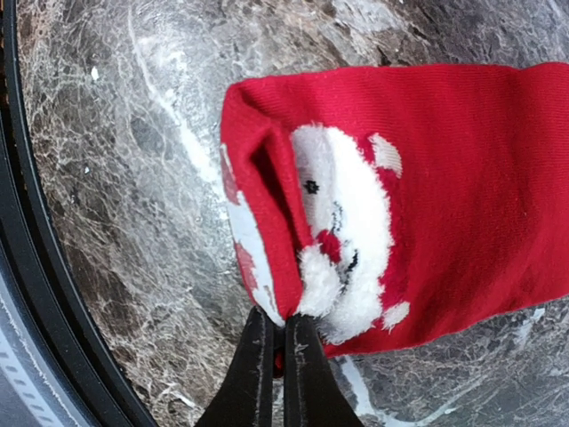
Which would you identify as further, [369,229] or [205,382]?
[205,382]

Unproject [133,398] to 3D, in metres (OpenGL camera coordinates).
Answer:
(-0.067, -0.087, -0.116)

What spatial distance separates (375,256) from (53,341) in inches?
6.00

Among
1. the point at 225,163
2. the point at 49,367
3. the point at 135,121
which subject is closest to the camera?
the point at 225,163

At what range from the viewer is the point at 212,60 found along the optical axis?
0.262 feet

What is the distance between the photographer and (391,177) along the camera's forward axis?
0.241 ft

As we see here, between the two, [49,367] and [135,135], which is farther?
[49,367]

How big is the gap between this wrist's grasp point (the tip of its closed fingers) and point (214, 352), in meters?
0.038

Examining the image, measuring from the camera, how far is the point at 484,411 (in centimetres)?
9.6

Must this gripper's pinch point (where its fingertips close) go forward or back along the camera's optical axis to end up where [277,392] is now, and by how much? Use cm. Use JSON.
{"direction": "forward", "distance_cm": 2.2}

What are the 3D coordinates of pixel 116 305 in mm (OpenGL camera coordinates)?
(-62, -35, -104)

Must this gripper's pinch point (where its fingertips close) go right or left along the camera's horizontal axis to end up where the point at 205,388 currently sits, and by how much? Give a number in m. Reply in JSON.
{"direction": "left", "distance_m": 0.029}

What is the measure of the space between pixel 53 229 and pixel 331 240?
0.349ft

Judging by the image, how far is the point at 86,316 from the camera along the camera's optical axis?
0.354ft

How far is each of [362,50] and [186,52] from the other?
0.168ft

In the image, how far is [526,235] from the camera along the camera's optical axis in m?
0.066

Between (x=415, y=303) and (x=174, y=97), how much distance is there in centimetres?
9.4

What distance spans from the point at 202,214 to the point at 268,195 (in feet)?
0.107

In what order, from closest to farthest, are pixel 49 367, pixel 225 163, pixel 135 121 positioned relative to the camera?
pixel 225 163 < pixel 135 121 < pixel 49 367

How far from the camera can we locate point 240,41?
0.078 meters

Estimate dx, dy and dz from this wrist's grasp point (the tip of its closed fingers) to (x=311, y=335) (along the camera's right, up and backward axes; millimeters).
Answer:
(7, 3, 17)

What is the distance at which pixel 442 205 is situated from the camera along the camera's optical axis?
7.2 centimetres

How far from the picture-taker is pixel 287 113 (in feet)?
0.237

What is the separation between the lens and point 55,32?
0.083 meters

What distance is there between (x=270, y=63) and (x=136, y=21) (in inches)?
1.93

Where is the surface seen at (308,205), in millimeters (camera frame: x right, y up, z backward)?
(8, 2, -75)
